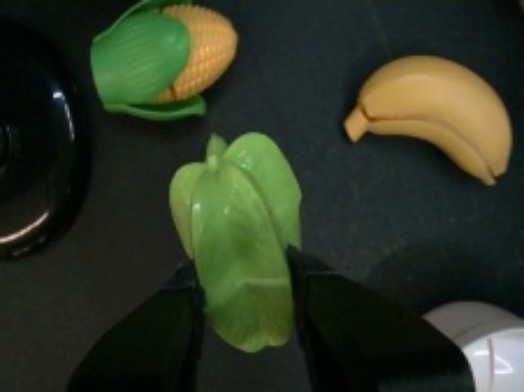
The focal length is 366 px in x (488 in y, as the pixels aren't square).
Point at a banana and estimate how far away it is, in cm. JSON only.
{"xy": [436, 112], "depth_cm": 19.9}
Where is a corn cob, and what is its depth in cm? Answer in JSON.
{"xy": [165, 51], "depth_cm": 18.2}
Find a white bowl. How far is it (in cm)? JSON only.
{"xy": [487, 360], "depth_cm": 19.4}
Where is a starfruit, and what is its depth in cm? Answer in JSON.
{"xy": [237, 233], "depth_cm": 12.3}
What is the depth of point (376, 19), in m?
0.21
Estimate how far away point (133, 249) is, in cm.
23.6
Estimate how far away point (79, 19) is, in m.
0.22
